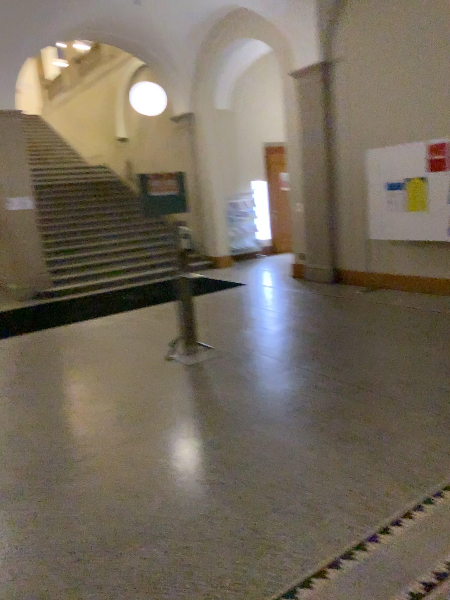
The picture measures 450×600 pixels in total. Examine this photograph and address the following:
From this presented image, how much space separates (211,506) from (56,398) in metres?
2.11

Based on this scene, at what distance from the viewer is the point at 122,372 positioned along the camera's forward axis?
461 centimetres

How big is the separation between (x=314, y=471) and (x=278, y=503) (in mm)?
345

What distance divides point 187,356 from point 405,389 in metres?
2.06

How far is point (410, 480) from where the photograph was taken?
2.59 m

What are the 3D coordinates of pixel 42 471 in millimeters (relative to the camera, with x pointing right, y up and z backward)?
(-1101, -1077, -3010)

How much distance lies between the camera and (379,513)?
7.70 feet

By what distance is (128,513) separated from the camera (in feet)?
8.24

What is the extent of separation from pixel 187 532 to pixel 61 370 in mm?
2905

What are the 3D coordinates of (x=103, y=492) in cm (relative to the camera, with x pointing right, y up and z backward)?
(-66, -109, -272)

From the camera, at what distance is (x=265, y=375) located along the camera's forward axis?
4.23 m

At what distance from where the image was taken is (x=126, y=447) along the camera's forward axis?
10.5 ft

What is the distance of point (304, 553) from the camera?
2.14 metres

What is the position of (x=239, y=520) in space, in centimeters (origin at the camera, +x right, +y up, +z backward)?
(7, -109, -238)

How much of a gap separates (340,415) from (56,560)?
77.0 inches

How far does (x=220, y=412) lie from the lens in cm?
360

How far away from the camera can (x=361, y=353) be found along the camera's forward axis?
4508mm
